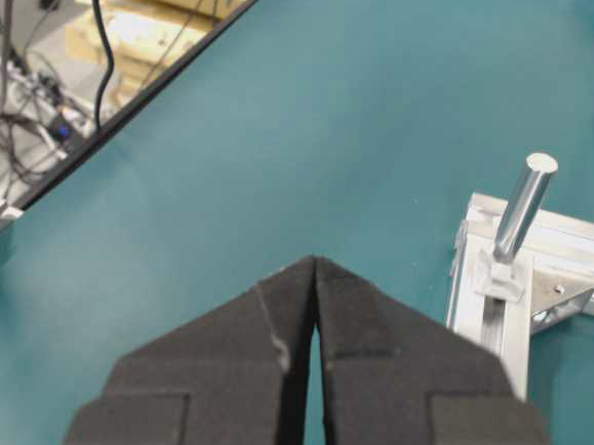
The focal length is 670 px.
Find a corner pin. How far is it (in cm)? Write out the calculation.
Location: (520, 211)
Edge pixels: (508, 200), (535, 213)
Span in pixels = sqrt((535 - 508)^2 + (213 - 200)^2) = 30 px
True span: about 1.2 cm
Distance = focal length * true span / span in pixels = 670 * 1.2 / 30 = 26.8 cm
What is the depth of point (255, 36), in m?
0.425
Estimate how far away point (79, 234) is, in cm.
29.8
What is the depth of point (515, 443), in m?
0.072
